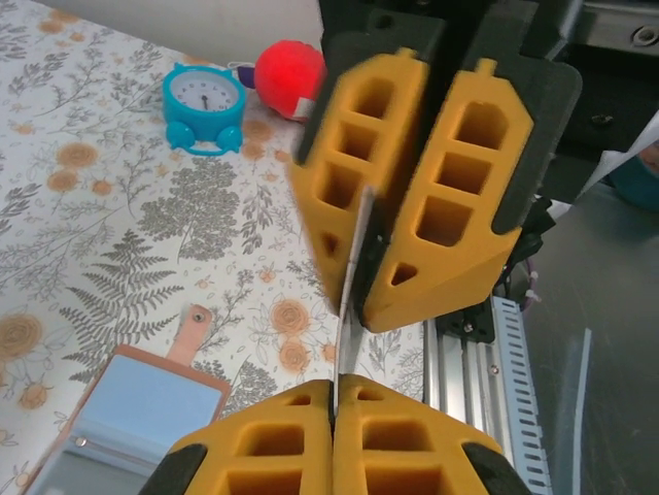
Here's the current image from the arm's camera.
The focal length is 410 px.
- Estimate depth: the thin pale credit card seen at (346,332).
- Approx. 3.6 in.
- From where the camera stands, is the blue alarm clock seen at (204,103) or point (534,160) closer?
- Point (534,160).
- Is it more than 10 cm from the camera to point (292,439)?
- No.
